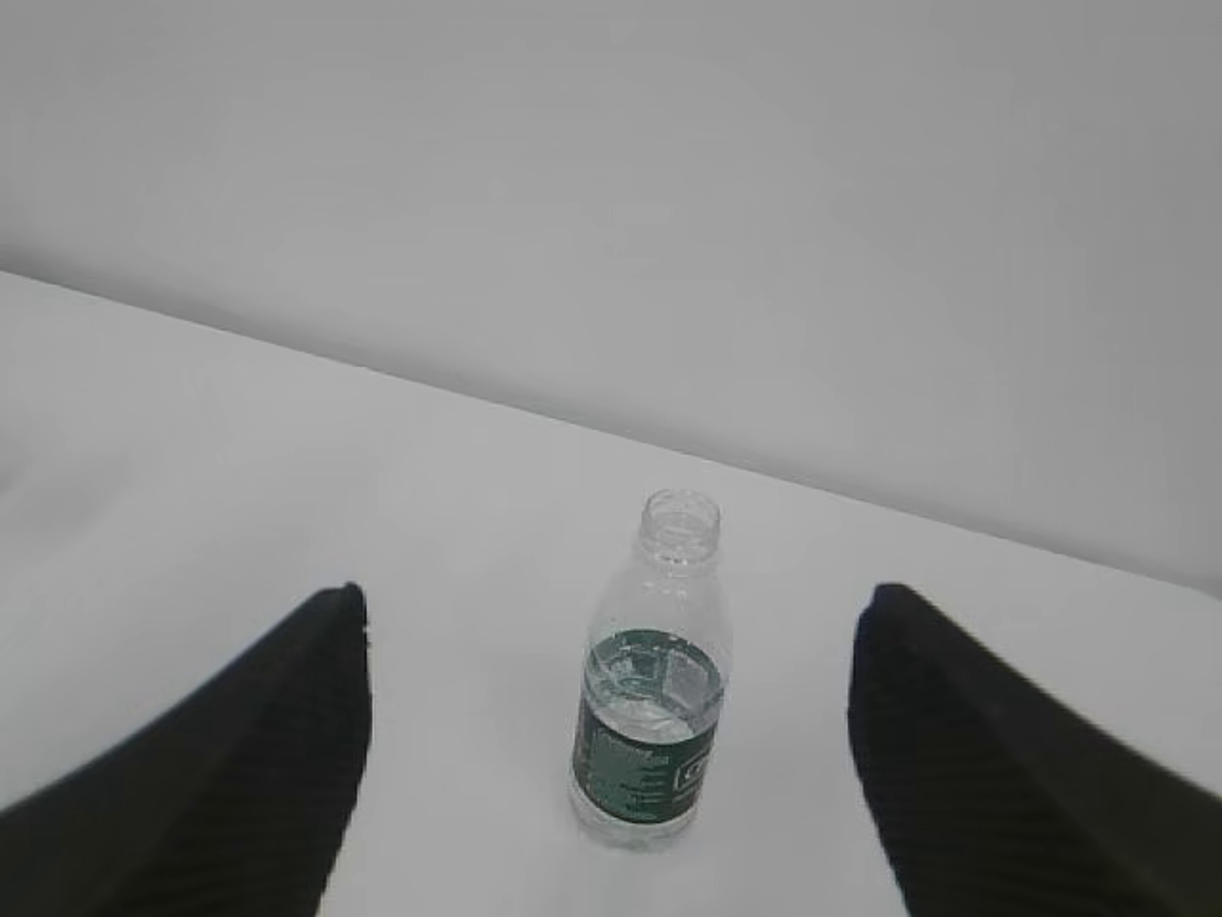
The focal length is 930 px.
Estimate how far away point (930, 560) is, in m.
0.597
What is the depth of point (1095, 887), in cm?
6.8
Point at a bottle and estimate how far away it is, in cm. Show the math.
Location: (659, 629)
Edge pixels: (587, 659), (727, 679)
Size in the image = sqrt((727 - 587)**2 + (679 - 659)**2) = 141 px
Actual size ~ 5.7 cm
Distance = focal length * actual size / size in the image = 930 * 5.7 / 141 = 37.6 cm
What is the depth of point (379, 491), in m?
0.600
